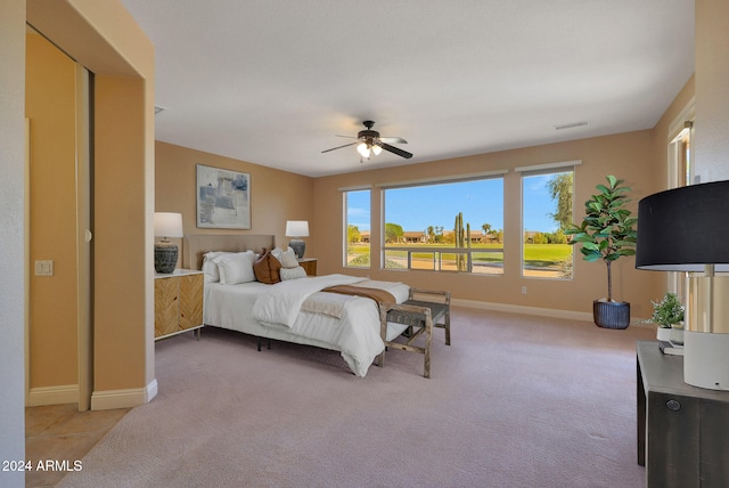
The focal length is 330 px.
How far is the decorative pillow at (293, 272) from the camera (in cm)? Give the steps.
Edges: (279, 276), (306, 271)
True size ≈ 35.6 cm
Size in pixels = √((306 − 279)² + (276 − 271)²) = 27 px
Depth = focal length × true size ÷ size in pixels = 330 × 35.6 ÷ 27 = 435.1 cm
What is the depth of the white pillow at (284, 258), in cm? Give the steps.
Edges: (271, 253), (295, 253)
True size ≈ 33.5 cm
Size in pixels = 295 − 271 = 24 px
Depth = focal length × true size ÷ size in pixels = 330 × 33.5 ÷ 24 = 460.6 cm
